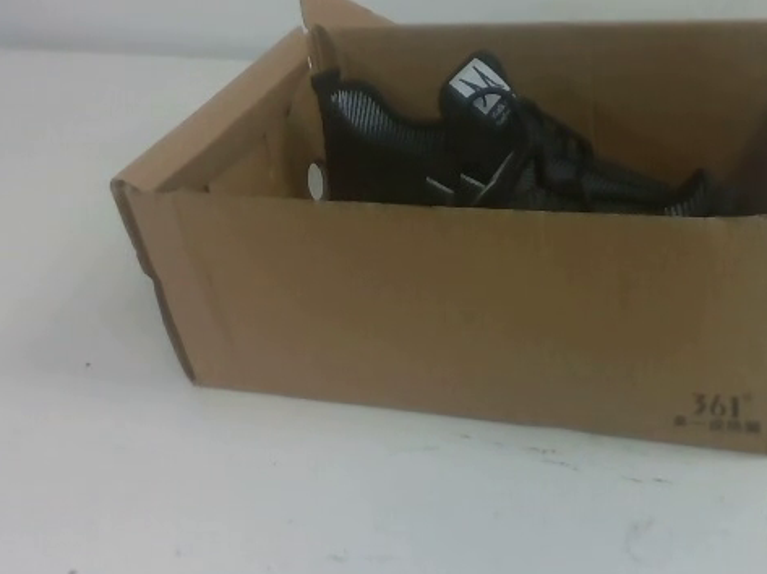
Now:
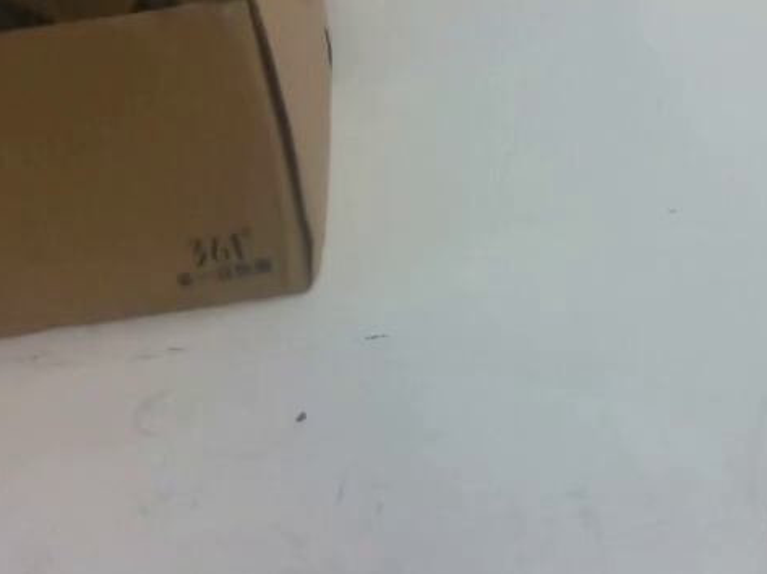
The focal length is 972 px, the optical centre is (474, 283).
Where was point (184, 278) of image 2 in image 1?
[680, 419]
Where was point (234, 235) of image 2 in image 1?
[735, 398]
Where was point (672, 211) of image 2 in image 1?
out of view
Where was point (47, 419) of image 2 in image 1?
[552, 516]
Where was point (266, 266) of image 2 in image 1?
[756, 428]
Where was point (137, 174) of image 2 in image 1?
[668, 334]
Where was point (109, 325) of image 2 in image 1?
[605, 439]
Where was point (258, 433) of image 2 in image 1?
out of view
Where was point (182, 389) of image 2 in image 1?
[665, 524]
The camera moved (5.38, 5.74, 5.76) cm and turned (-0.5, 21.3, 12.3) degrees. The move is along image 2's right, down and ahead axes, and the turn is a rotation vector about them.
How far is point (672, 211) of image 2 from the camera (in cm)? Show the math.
Match in image 1: out of view, so can't triangulate
Depth by eye ≈ 44.1 cm
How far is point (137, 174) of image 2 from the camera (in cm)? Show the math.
Match in image 1: (668, 334)
Lens distortion: small
Corrected for the turn = (668, 334) rotated by (0.5, -21.3, -12.3) degrees = (311, 322)
Parallax in x = 311 − 137 = 174 px
Pixels from centre = 311 − 474 = -163 px
Depth = (focal length × move right − pixels from centre × move ahead) ÷ parallax = (972 × 5.38 − (-163) × 5.76) ÷ 174 = (5229.36 − (-938.88)) ÷ 174 = 6168.24 ÷ 174 = 35.4 cm
